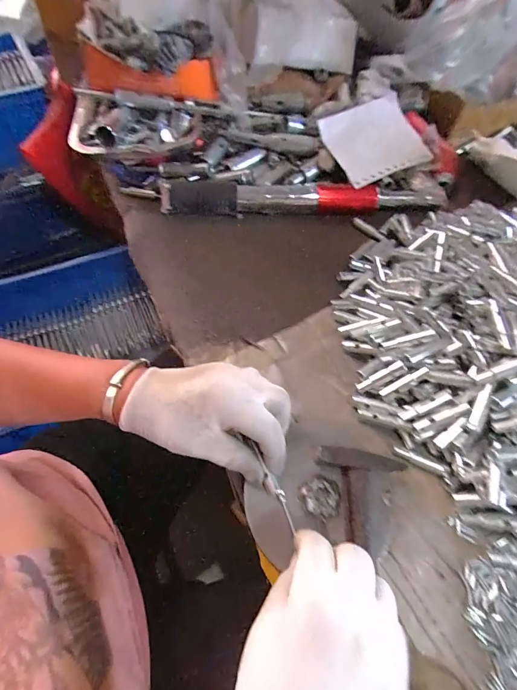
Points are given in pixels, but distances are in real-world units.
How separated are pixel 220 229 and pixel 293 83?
23.1 centimetres

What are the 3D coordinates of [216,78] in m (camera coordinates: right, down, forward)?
(-0.058, -0.371, 0.474)

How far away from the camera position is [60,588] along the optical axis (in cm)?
22.9

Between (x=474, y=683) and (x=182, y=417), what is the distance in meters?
0.286

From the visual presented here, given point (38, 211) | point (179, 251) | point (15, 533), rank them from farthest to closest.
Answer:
point (38, 211) > point (179, 251) > point (15, 533)

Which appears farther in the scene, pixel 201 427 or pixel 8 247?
pixel 8 247

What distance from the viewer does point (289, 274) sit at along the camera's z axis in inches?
24.61

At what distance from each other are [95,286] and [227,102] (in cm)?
41.0

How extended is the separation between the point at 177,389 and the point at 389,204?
16.35 inches

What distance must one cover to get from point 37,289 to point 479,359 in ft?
2.389

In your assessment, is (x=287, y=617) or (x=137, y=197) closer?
(x=287, y=617)

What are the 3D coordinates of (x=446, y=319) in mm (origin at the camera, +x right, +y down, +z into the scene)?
(196, -26, 354)

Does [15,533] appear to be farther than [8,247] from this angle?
No

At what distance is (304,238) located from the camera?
1.817 feet

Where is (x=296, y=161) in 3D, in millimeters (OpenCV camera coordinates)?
(58, -280, 518)

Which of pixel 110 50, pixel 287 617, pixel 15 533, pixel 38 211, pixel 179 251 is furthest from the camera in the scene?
pixel 38 211

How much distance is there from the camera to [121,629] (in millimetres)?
267

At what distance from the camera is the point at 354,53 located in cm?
51.8

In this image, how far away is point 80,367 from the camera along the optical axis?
0.963 feet

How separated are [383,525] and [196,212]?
463 mm

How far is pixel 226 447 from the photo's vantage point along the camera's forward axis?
0.891 feet

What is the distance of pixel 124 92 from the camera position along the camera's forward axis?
0.474 meters

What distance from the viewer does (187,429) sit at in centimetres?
26.3
